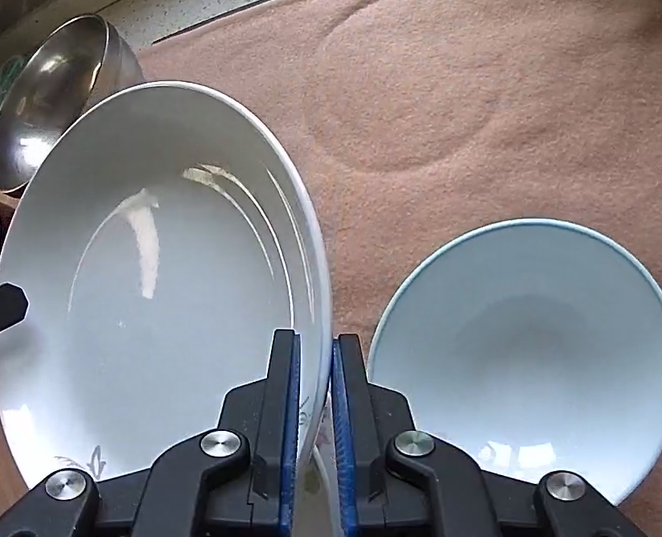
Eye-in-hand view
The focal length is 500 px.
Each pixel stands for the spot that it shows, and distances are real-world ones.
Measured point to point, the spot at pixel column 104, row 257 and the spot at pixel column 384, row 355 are 0.125 m apart.
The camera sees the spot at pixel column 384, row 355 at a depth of 0.175 m.
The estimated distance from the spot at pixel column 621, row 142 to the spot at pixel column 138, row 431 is 0.244 m.
